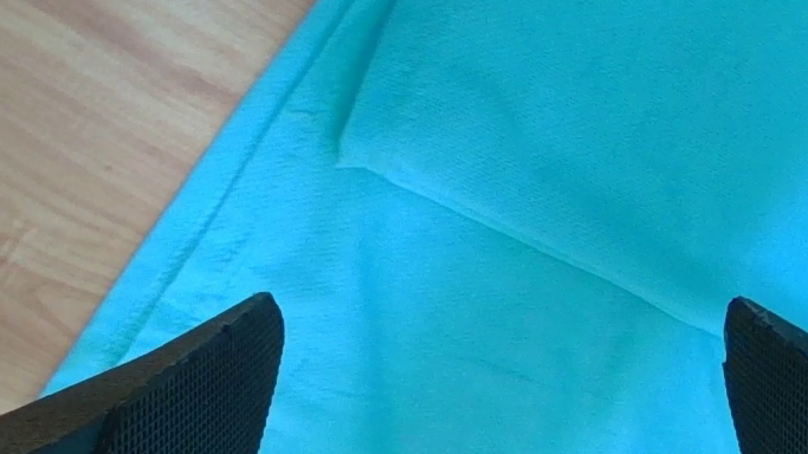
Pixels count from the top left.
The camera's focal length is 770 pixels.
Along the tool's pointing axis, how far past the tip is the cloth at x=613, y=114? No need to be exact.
9 centimetres
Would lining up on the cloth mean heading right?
Yep
